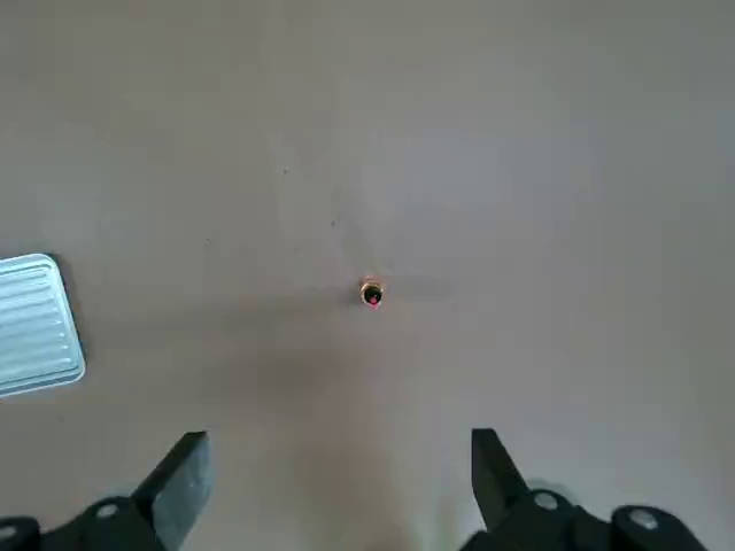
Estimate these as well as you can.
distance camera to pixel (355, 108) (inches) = 25.1
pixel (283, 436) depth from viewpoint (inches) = 27.2
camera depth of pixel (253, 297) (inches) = 26.2
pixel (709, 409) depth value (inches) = 27.1
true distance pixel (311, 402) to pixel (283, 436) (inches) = 2.8
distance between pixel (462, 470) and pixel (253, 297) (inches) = 16.7
